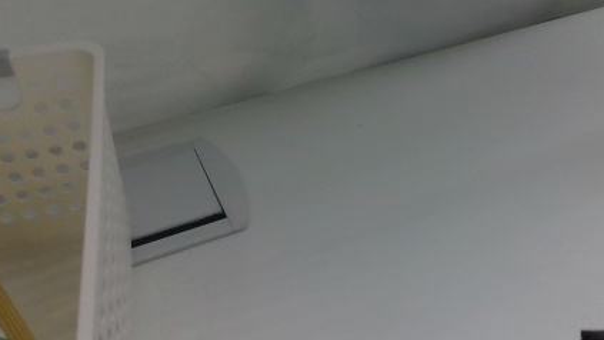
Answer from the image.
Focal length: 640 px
Question: Work out how far the surface at (593, 273) is from the camera's viewpoint. I need it in cm. Answer in JSON.
Answer: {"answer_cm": 40.1}

Question: Measured from the camera, is the surface at (166, 20) farther than the surface at (481, 19)? Answer in JSON.
Answer: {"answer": false}

Question: Depth estimate for the surface at (357, 337), please. I need it in cm. Answer in JSON.
Answer: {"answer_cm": 39.0}

